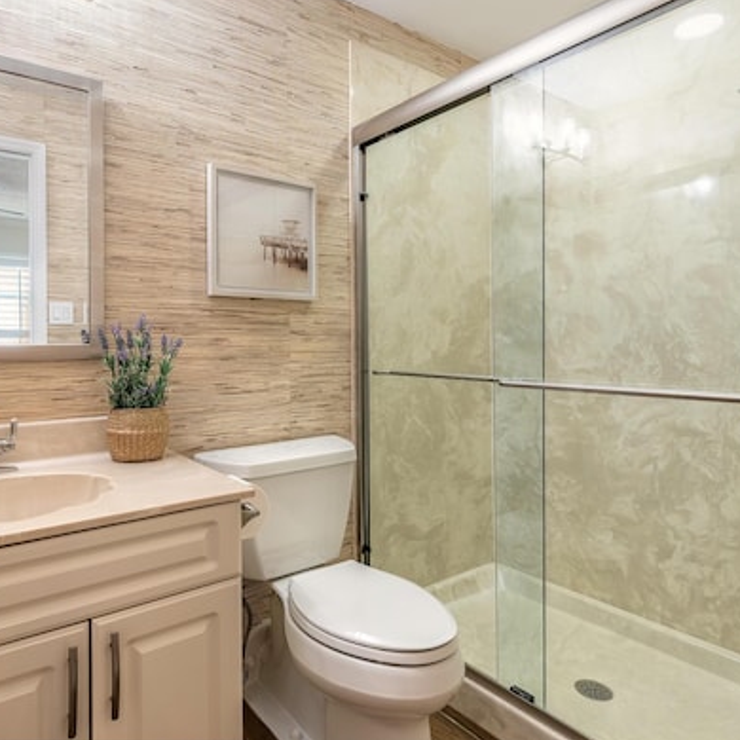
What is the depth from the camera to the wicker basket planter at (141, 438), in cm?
136.7
